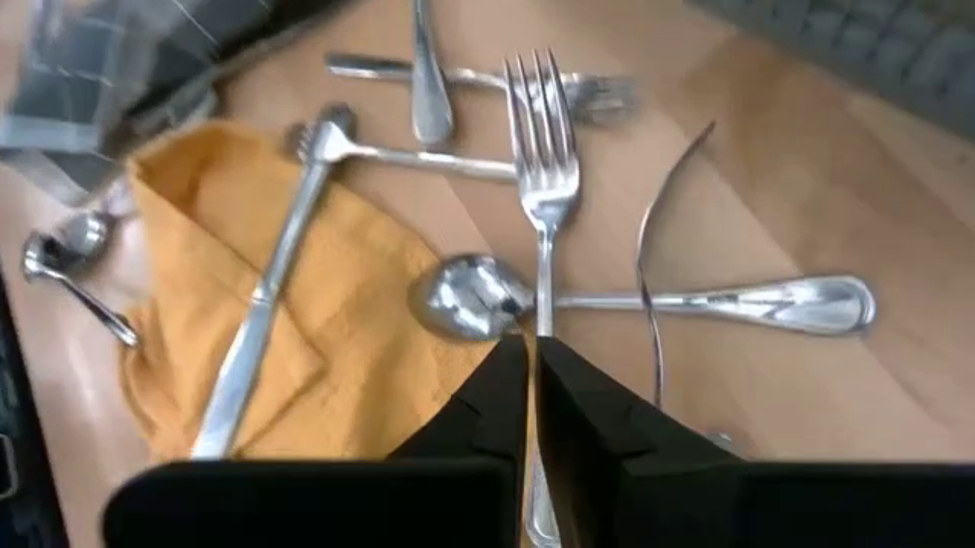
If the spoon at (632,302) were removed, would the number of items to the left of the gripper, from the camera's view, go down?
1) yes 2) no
2

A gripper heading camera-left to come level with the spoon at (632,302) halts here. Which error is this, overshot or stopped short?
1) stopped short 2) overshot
2

